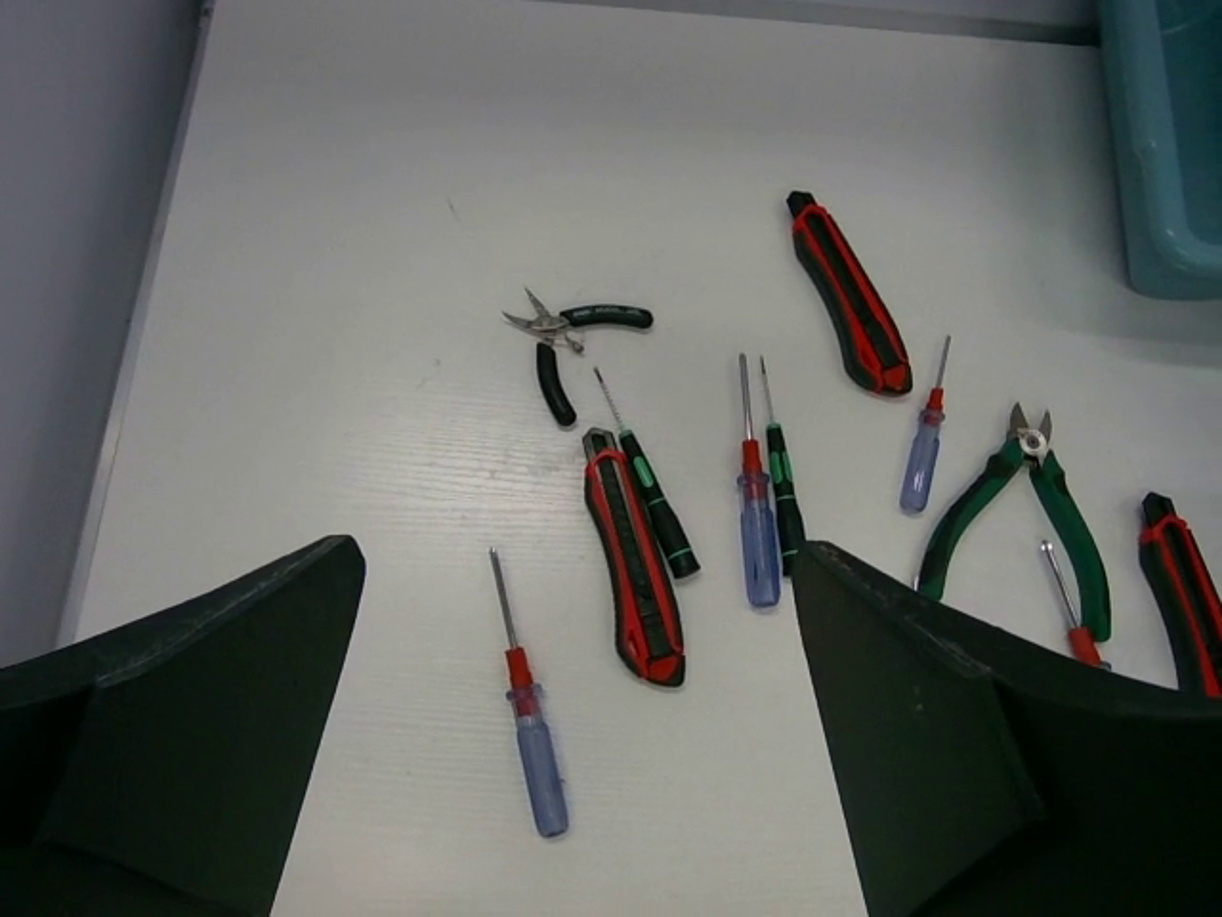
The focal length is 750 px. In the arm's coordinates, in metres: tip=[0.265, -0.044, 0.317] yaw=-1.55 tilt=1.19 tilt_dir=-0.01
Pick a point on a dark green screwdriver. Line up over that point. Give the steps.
Dark green screwdriver: pixel (791, 530)
Where the gripper would land: (557, 654)
Offset right in the picture: about 0.141 m
Offset up in the picture: about 0.074 m
Picture right, in the arm's axes = (cos(yaw), sin(yaw)) = (cos(-1.55), sin(-1.55)) = (0.021, -1.000)
Picture up, in the arm's axes = (-sin(yaw), cos(yaw)) = (1.000, 0.021)
Move = offset right * picture right + offset up * picture up = 0.141 * (0.021, -1.000) + 0.074 * (1.000, 0.021) = (0.077, -0.139) m
Target = tip + move = (0.265, -0.044) + (0.077, -0.139) = (0.342, -0.183) m
Distance to move = sqrt(0.077^2 + (-0.139)^2) = 0.159 m
Lined up before the move (within 0.02 m)? 0.159 >= 0.02, so no
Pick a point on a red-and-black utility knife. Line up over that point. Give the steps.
Red-and-black utility knife: pixel (871, 352)
Where the gripper would land: (557, 654)
Offset right in the picture: about 0.198 m
Offset up in the picture: about 0.191 m
Picture right, in the arm's axes = (cos(yaw), sin(yaw)) = (cos(-1.55), sin(-1.55)) = (0.021, -1.000)
Picture up, in the arm's axes = (-sin(yaw), cos(yaw)) = (1.000, 0.021)
Move = offset right * picture right + offset up * picture up = 0.198 * (0.021, -1.000) + 0.191 * (1.000, 0.021) = (0.195, -0.194) m
Target = tip + move = (0.265, -0.044) + (0.195, -0.194) = (0.460, -0.238) m
Distance to move = sqrt(0.195^2 + (-0.194)^2) = 0.275 m
Lined up before the move (within 0.02 m)? 0.275 >= 0.02, so no
